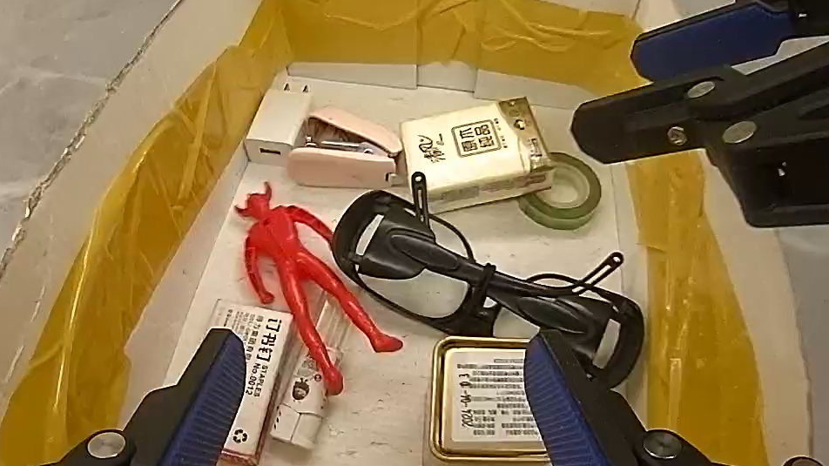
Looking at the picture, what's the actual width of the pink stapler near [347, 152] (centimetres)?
4.3
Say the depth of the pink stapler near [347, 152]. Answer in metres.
0.289
